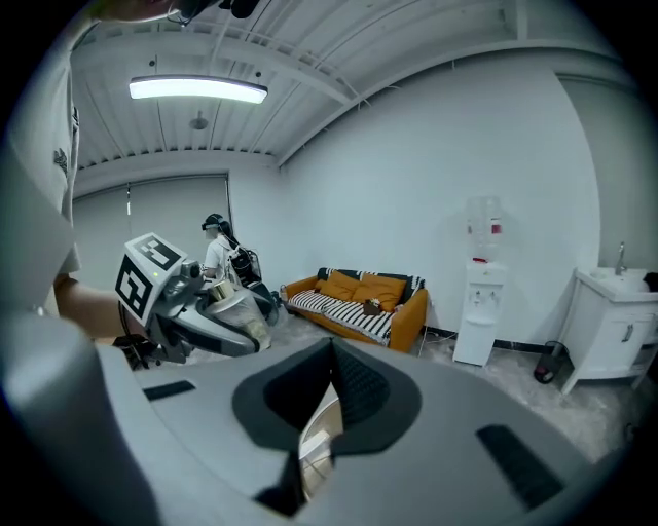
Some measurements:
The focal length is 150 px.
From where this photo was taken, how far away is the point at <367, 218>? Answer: 6.0 feet
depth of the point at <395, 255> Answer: 5.5 feet
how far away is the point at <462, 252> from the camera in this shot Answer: 3.8 feet
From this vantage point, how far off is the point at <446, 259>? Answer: 4.2 feet
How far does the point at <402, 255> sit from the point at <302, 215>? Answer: 6.3 feet
